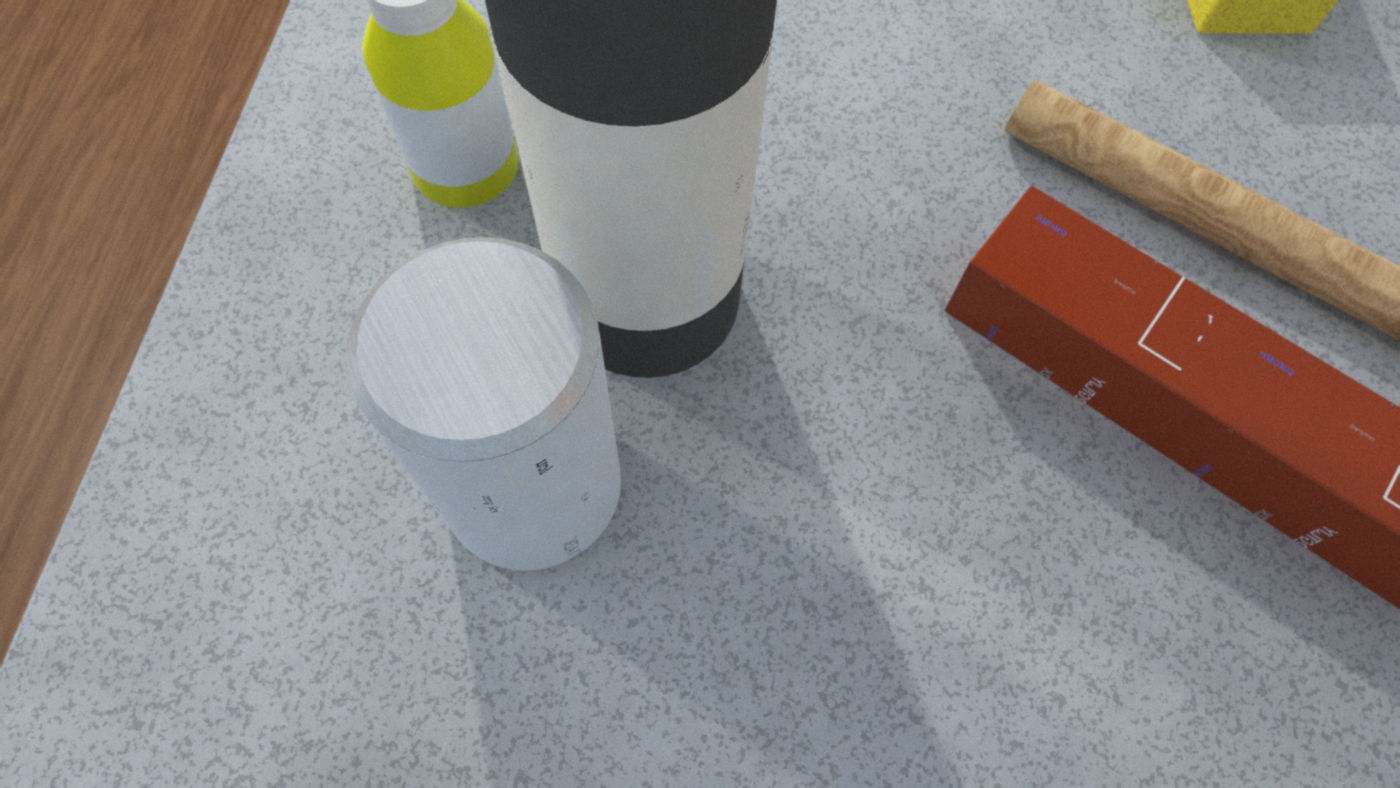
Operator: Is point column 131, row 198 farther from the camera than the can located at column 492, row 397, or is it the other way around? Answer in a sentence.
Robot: Checking point column 131, row 198 against the can located at column 492, row 397, the farther from the camera turns out to be point column 131, row 198.
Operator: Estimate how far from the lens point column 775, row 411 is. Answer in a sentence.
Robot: In this image, the depth of point column 775, row 411 is roughly 0.375 m.
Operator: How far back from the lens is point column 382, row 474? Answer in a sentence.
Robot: From where the picture was taken, point column 382, row 474 is about 0.361 m away.
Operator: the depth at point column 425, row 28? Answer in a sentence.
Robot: The distance between the lens and point column 425, row 28 is 0.331 m.
